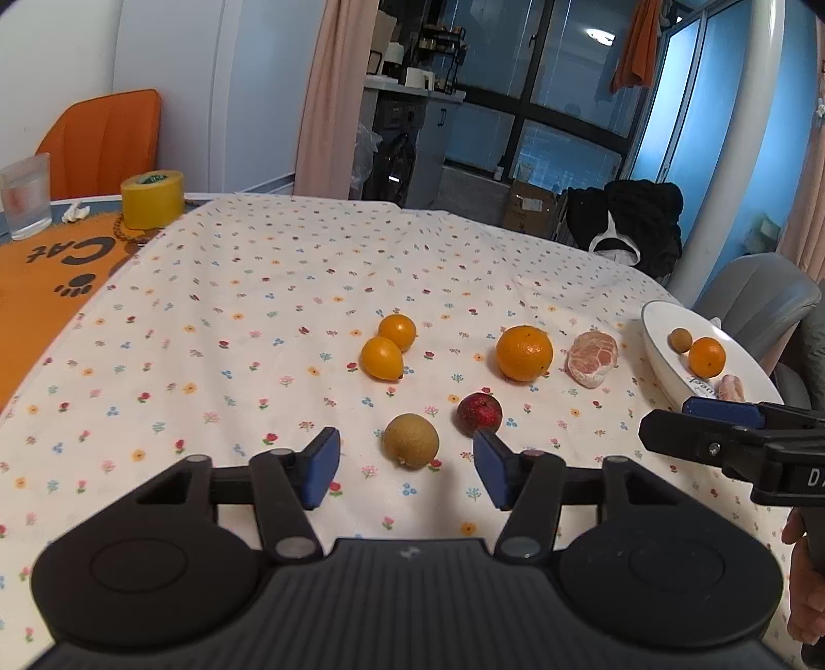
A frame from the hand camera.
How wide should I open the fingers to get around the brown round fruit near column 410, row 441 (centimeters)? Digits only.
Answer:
2.8
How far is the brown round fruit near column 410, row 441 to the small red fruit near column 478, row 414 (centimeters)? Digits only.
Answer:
4.6
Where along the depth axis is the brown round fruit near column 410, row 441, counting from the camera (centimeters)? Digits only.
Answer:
18.1
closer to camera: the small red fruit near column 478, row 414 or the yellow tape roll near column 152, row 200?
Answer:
small red fruit
